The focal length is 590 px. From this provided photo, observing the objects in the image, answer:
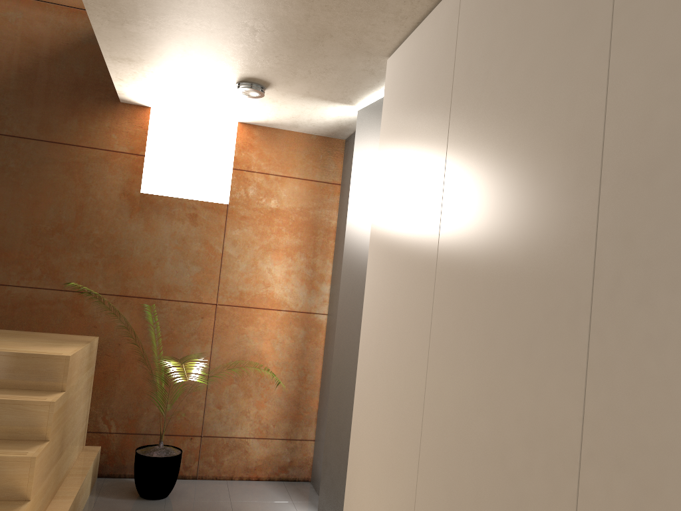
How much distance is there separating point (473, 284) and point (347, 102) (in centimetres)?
213

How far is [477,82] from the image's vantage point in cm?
185

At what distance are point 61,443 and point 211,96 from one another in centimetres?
217

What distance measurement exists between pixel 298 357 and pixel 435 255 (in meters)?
2.47

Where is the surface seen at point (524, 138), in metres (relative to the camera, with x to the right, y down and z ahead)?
(0.48, -0.31, 1.54)

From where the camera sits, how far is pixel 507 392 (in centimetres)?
148

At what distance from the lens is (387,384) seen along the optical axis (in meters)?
2.32

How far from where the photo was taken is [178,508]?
139 inches

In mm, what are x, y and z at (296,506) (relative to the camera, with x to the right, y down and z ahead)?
(-278, 1601, 3762)

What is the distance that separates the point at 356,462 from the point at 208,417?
1.83 m

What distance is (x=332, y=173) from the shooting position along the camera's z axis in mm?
4398

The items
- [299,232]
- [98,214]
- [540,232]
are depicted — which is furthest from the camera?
[299,232]

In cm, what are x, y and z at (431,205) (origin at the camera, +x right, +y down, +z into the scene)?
(32, -18, 210)

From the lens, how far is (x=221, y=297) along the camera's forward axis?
13.7 feet

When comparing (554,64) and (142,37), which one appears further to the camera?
(142,37)

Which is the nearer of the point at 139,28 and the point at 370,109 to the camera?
the point at 139,28

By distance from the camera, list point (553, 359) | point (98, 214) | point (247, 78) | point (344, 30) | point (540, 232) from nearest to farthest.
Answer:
point (553, 359) < point (540, 232) < point (344, 30) < point (247, 78) < point (98, 214)

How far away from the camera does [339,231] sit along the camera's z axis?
4277mm

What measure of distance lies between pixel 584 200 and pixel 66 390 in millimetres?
2701

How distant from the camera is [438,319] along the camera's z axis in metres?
1.93

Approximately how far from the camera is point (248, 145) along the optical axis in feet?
13.9

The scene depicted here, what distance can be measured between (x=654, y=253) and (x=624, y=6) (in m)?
0.54

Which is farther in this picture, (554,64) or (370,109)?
(370,109)
